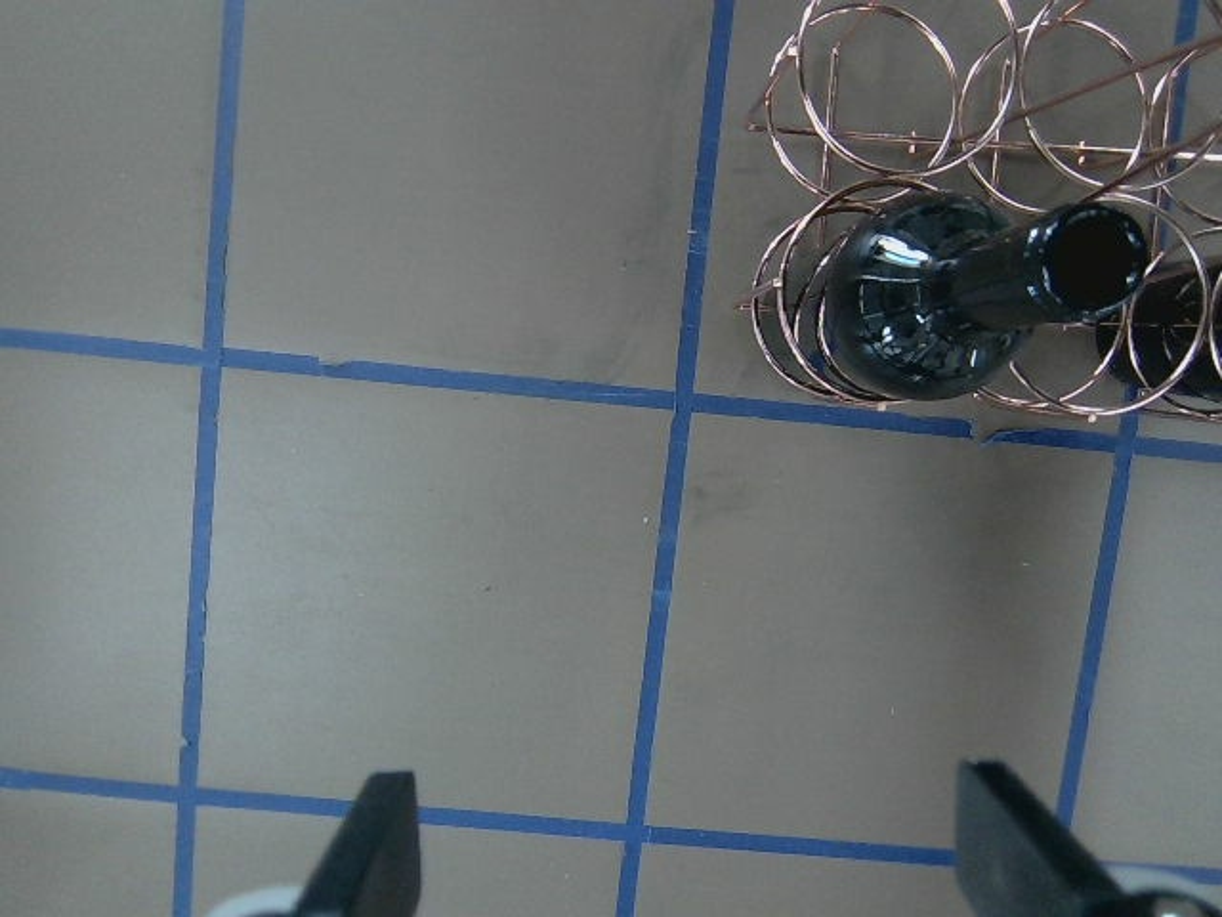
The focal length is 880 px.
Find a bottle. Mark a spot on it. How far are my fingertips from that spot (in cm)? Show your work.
Where the fingertips would meet: pixel (682, 785), depth ~ 16.0 cm
Bottle: pixel (940, 287), depth ~ 26.9 cm
Ahead = object depth - fingertip depth = 26.9 - 16.0 = 10.9 cm
Right of the fingertips ~ 8.6 cm
Down from the fingertips ~ -11.1 cm
Distance = sqrt(ahead**2 + right**2 + down**2) = sqrt(10.9**2 + 8.6**2 + (-11.1)**2) = 17.8 cm
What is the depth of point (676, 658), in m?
0.477
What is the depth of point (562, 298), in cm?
45.5
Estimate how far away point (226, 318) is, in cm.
45.3
